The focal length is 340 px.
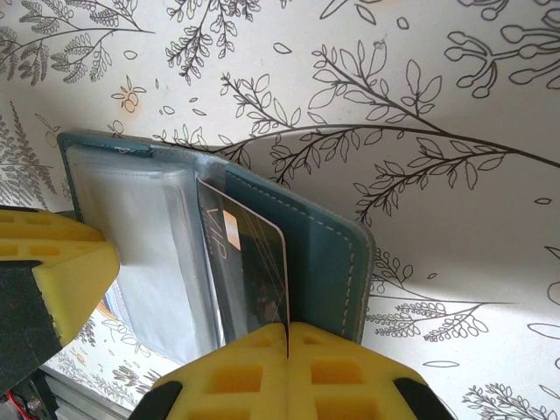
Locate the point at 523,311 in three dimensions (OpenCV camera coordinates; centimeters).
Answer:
(6.5, 2.7, 9.1)

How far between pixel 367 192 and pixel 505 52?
46 mm

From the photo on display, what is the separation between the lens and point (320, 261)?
0.094 meters

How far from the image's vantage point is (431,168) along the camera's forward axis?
89mm

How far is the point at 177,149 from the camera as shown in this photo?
0.415ft

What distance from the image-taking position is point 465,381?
0.355 ft

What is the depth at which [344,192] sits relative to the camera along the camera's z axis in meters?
0.103

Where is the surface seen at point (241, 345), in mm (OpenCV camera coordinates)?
(-9, 31, 77)

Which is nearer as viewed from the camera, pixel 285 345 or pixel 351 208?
pixel 285 345

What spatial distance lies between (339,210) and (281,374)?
0.055m

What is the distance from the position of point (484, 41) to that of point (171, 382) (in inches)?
3.72

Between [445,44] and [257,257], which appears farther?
[257,257]

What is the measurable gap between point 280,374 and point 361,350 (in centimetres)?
1.9

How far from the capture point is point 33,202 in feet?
0.651

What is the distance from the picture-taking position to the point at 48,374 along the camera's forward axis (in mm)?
318

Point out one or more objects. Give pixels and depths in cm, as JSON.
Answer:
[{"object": "dark grey credit card", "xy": [249, 262], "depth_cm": 11.2}, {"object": "gold chip", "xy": [231, 228], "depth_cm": 11.4}]

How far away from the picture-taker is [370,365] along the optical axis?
0.221 ft

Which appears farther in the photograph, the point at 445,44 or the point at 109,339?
the point at 109,339
